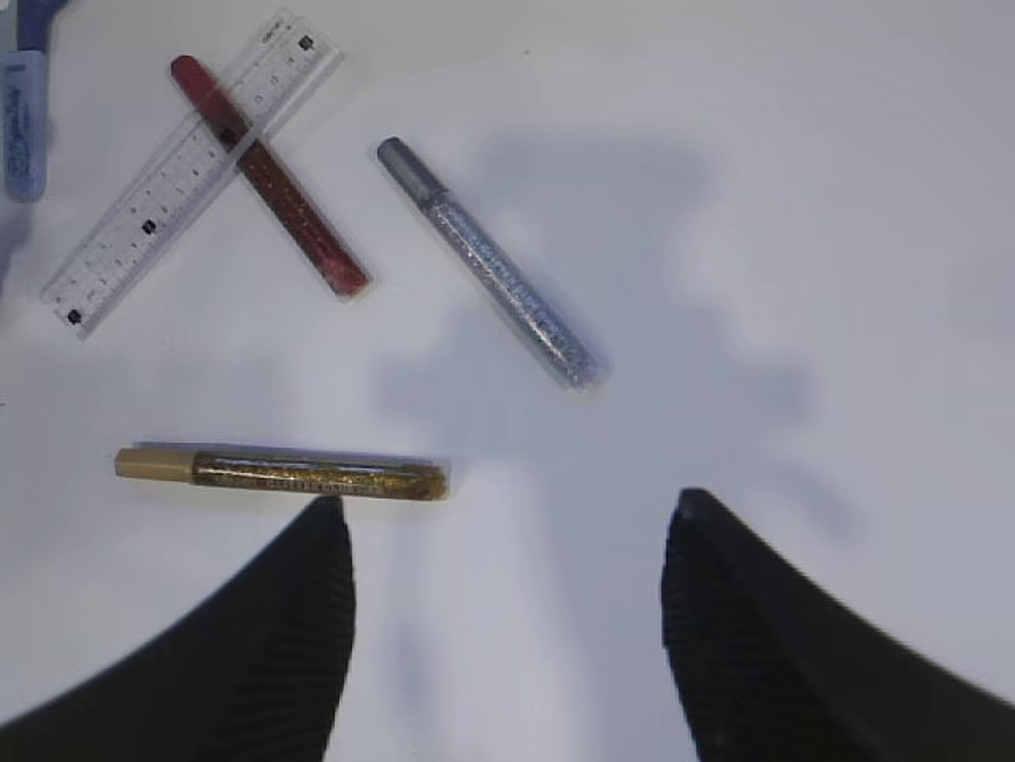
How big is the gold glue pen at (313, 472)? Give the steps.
Actual span ≈ 13.0 cm
Edges: (116, 458), (447, 482)
Apparent span = sqrt((447 - 116)^2 + (482 - 458)^2) = 332 px
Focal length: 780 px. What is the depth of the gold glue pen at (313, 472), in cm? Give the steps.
Depth = focal length * actual span / apparent span = 780 * 13.0 / 332 = 30.5 cm
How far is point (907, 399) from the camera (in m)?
0.29
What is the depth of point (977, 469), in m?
0.29
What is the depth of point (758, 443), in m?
0.30
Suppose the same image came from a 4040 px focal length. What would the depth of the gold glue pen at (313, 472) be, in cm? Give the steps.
Depth = focal length * actual span / apparent span = 4040 * 13.0 / 332 = 158.2 cm
